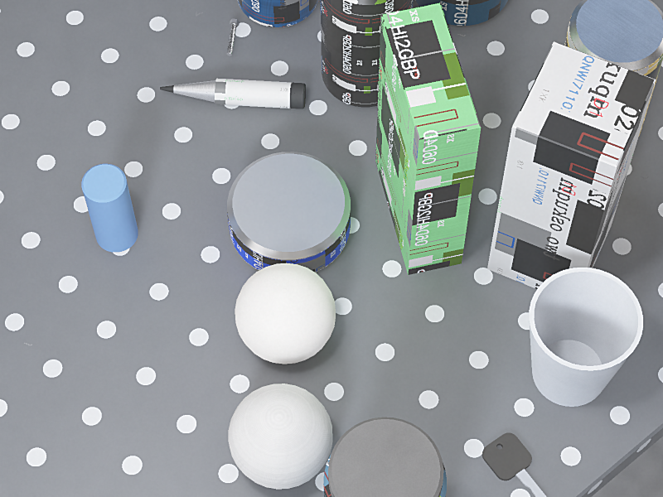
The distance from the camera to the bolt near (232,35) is 1.232 metres.
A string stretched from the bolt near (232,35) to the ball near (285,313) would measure 0.267 metres.
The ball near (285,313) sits 1.061 metres from the camera.
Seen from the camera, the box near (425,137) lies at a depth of 0.984 metres.
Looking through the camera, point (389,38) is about 1.018 metres away.
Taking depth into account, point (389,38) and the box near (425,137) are 0.074 metres apart.
